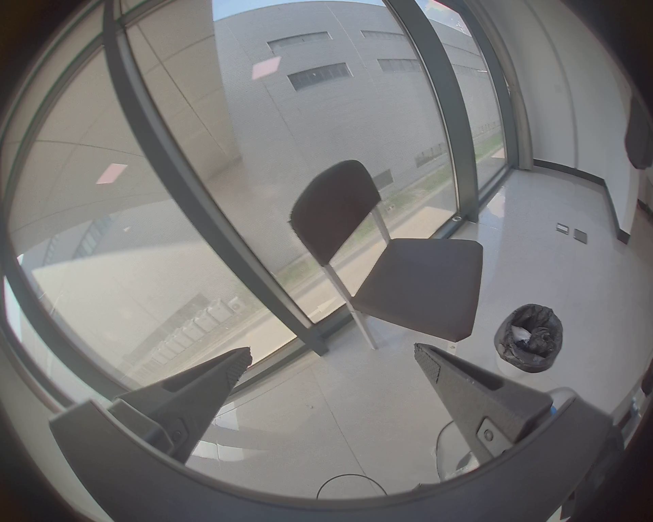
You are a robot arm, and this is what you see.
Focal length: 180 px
Is it the spot at pixel 240,324 or the spot at pixel 336,326 that's closer to the camera? Reply in plain English.
Answer:
For the spot at pixel 240,324 versus the spot at pixel 336,326, closer to the camera is the spot at pixel 240,324.
Let me know whether the spot at pixel 361,188 is farther from the camera than 400 millimeters. Reply YES or NO.
Answer:
YES.
Which has the larger depth value, the spot at pixel 411,342 or the spot at pixel 272,135? Reply in plain English.
Answer:
When the spot at pixel 411,342 and the spot at pixel 272,135 are compared by camera distance, the farther is the spot at pixel 411,342.
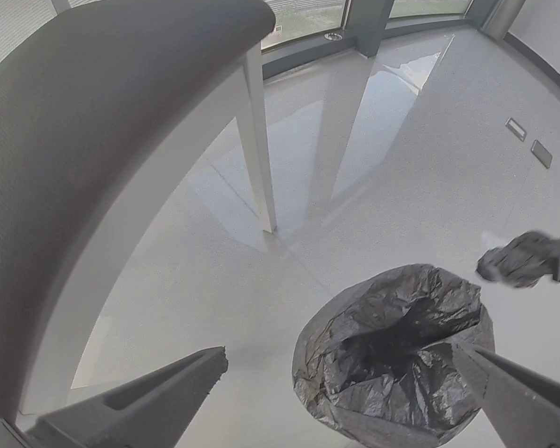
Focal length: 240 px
Is it the spot at pixel 445,218 or the spot at pixel 272,437 that's closer to the camera? Reply in plain English.
Answer:
For the spot at pixel 445,218 versus the spot at pixel 272,437, closer to the camera is the spot at pixel 272,437.
Let me know whether the spot at pixel 221,99 is farther from the camera than 410 millimeters. Reply YES or NO.
Answer:
NO.
Which has the larger depth value, the spot at pixel 514,136 or the spot at pixel 162,264? Reply in plain English.
Answer:
When the spot at pixel 514,136 and the spot at pixel 162,264 are compared by camera distance, the farther is the spot at pixel 514,136.
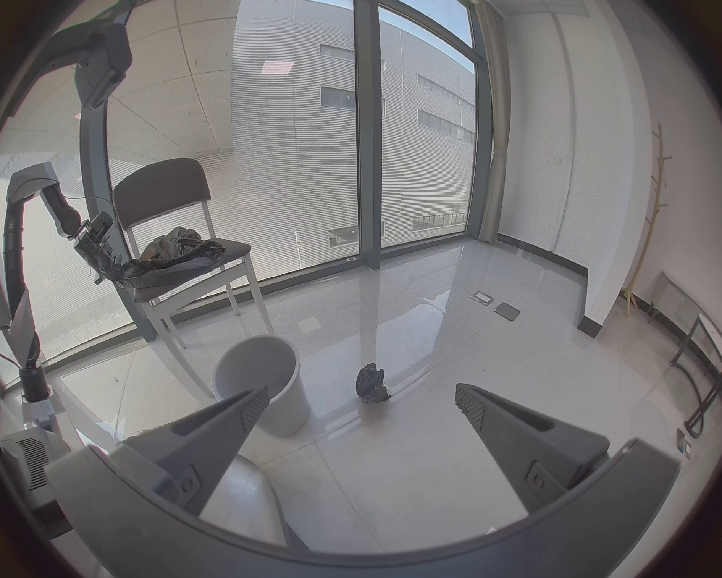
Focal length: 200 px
Is it the spot at pixel 352,344 or the spot at pixel 190,256 that's closer to the camera? Reply in plain English.
Answer:
For the spot at pixel 352,344 versus the spot at pixel 190,256, closer to the camera is the spot at pixel 190,256.
Let me know whether the spot at pixel 235,341 is farther from the camera than 400 millimeters. Reply YES or NO.
Answer:
YES.
Which has the larger depth value, the spot at pixel 250,379 or the spot at pixel 521,170? Reply in plain English.
Answer:
When the spot at pixel 250,379 and the spot at pixel 521,170 are compared by camera distance, the farther is the spot at pixel 521,170.
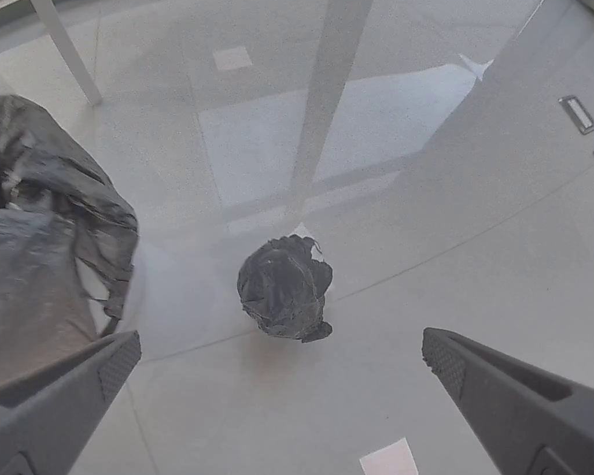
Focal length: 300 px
Is it the spot at pixel 392,29 or the spot at pixel 286,400 that's closer to the camera? Reply in plain English.
Answer:
For the spot at pixel 392,29 versus the spot at pixel 286,400, closer to the camera is the spot at pixel 286,400.
Let me know whether the spot at pixel 165,399 is farther from the camera than 550 millimeters. Reply YES or NO.
Answer:
NO.
Which has the larger depth value, the spot at pixel 177,397 or the spot at pixel 309,26? Reply in plain English.
Answer:
When the spot at pixel 177,397 and the spot at pixel 309,26 are compared by camera distance, the farther is the spot at pixel 309,26.
